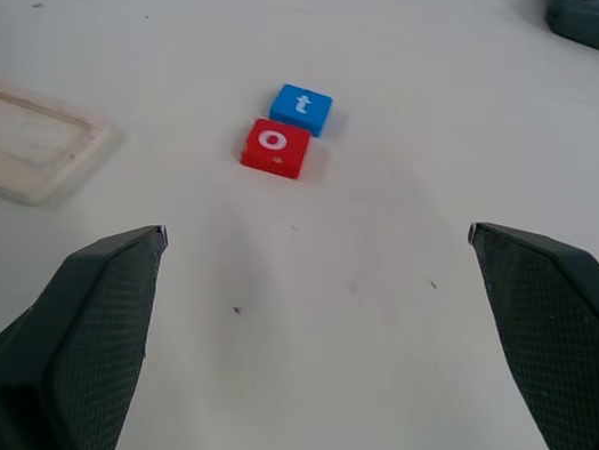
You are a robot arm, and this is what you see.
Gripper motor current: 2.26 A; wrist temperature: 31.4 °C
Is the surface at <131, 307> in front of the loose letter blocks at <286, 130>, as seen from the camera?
Yes

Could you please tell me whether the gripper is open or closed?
It is open.

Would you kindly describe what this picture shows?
Two dark gripper fingers are spread apart over a white surface with a red block and a blue block touching each other, a pale tray-like object at the left and a dark object in the top right corner.

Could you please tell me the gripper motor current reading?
2.26 A

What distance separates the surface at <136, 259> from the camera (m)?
Around 0.086 m

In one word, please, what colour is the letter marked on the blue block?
White

